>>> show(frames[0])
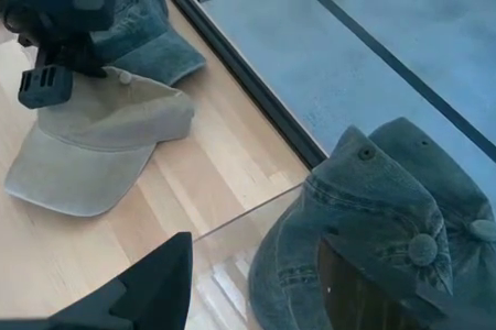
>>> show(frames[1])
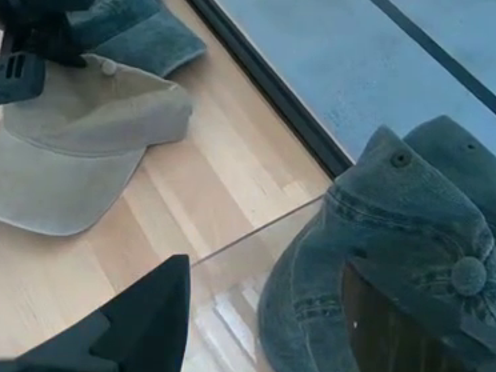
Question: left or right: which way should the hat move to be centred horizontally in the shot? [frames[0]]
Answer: Right.

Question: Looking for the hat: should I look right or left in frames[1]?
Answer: Left.

